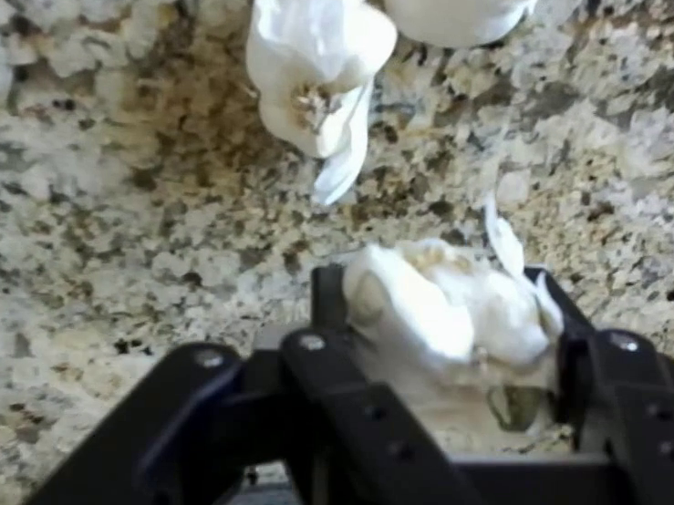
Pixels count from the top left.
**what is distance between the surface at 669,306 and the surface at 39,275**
268mm.

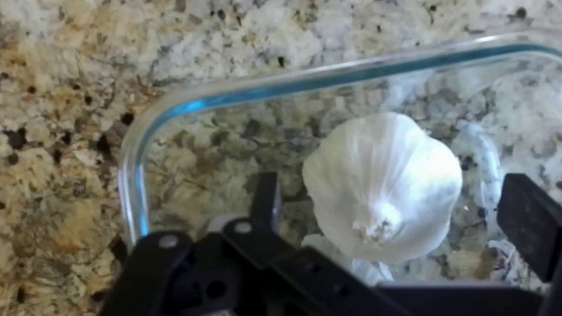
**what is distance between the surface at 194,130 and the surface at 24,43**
98mm.

